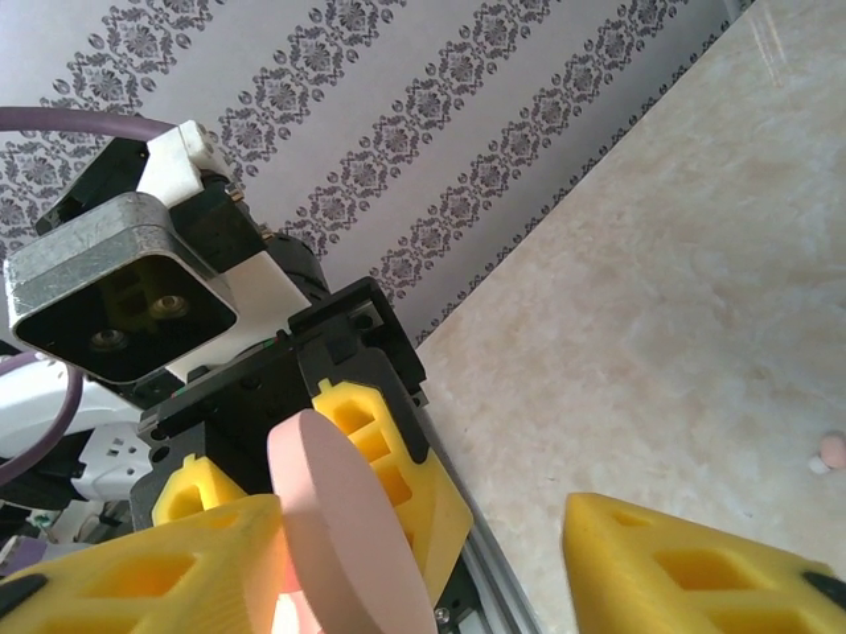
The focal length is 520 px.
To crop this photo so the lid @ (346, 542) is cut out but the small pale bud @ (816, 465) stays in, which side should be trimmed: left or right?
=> left
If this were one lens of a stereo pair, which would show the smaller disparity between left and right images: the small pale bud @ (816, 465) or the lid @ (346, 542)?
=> the small pale bud
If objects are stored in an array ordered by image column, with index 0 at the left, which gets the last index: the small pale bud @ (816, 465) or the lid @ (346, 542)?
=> the small pale bud
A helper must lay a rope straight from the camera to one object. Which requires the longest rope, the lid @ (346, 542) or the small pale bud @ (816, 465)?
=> the small pale bud
